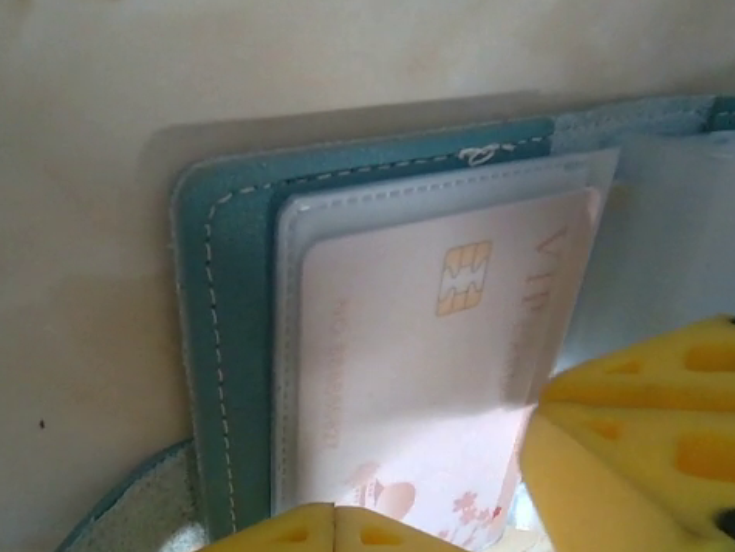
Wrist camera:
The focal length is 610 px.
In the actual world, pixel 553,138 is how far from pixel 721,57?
Approx. 4.6 centimeters
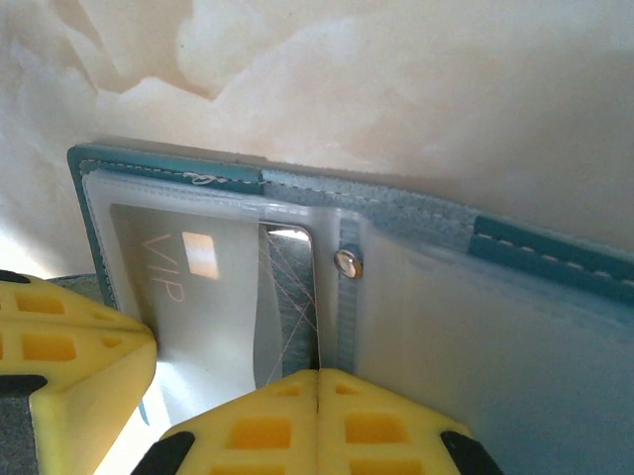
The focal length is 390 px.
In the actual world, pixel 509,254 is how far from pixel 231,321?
Approx. 6.3 centimeters
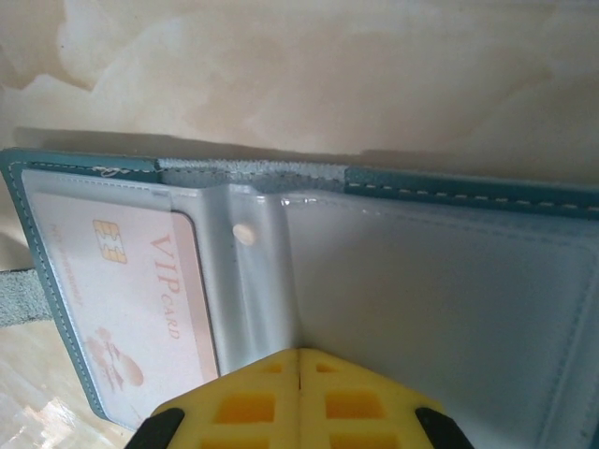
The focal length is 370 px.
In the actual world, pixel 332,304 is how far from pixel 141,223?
Approx. 4.8 centimeters
